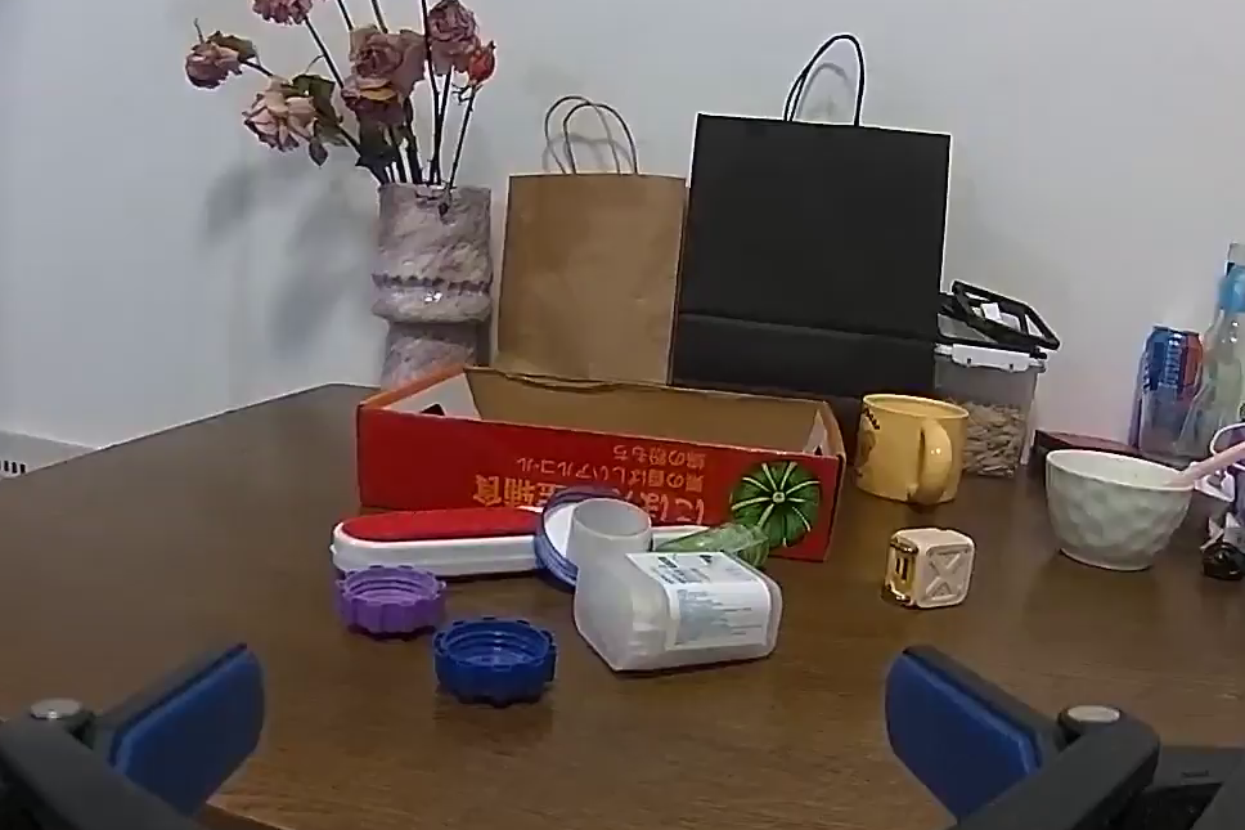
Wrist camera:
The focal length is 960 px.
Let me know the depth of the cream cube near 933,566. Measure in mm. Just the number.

529

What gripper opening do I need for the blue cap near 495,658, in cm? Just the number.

5.3

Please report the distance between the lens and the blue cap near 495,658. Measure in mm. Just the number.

407

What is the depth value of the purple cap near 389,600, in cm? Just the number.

45.7

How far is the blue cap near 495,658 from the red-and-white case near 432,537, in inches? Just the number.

5.3

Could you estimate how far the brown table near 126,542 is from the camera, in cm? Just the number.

55.0

